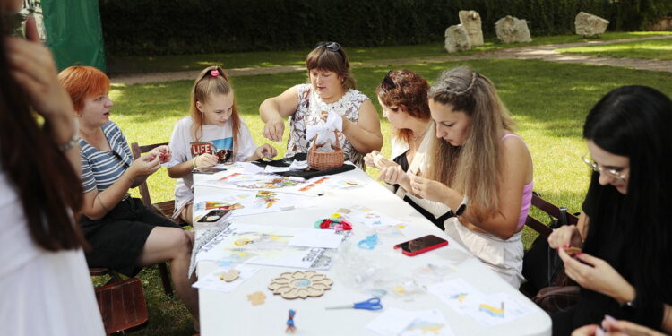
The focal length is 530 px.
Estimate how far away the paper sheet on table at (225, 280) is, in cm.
184.3
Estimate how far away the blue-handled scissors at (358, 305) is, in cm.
164.6
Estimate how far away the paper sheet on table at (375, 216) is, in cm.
245.7
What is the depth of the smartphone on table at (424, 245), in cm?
209.4
